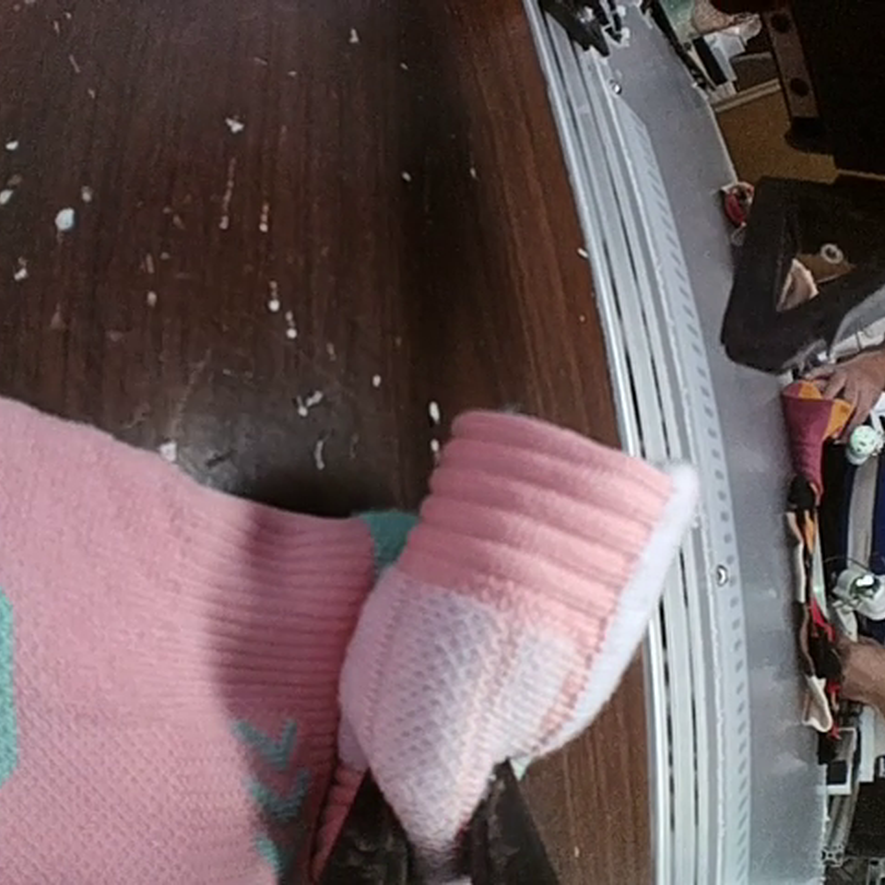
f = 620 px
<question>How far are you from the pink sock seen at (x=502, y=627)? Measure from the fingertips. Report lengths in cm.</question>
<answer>3.6 cm.</answer>
